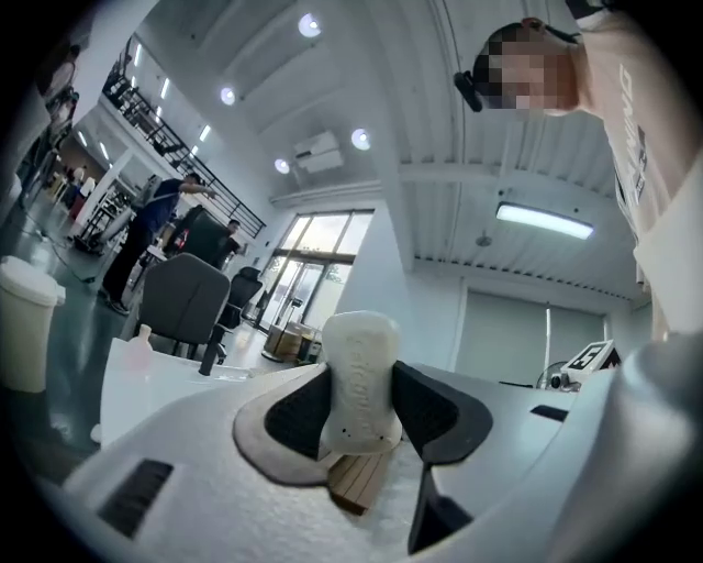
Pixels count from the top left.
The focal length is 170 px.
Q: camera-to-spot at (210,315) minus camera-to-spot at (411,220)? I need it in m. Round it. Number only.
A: -1.7
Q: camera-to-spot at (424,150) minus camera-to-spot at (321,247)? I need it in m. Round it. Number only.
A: -3.4
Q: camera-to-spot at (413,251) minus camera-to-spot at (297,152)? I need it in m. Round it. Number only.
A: -1.4
